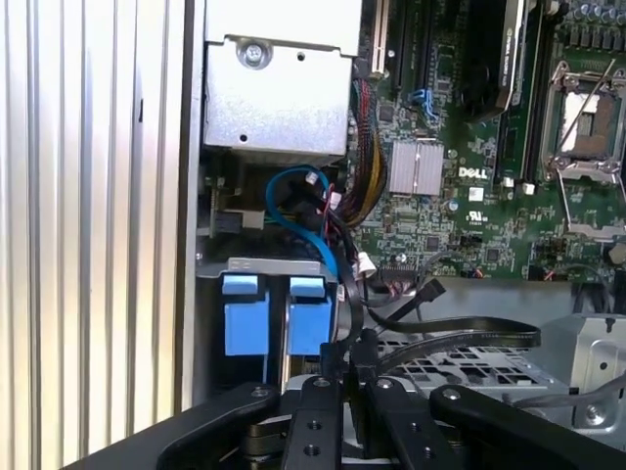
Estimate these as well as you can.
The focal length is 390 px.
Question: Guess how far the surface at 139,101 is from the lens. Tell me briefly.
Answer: Looks like 31.3 centimeters.

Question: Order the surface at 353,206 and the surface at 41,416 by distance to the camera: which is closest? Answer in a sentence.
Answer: The surface at 353,206 is the nearer one.

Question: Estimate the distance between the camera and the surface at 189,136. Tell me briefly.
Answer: Depth: 16.1 centimeters.

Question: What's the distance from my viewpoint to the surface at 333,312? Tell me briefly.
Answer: 19.3 centimeters or so.

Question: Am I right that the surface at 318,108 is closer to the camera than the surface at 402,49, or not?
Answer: Yes.

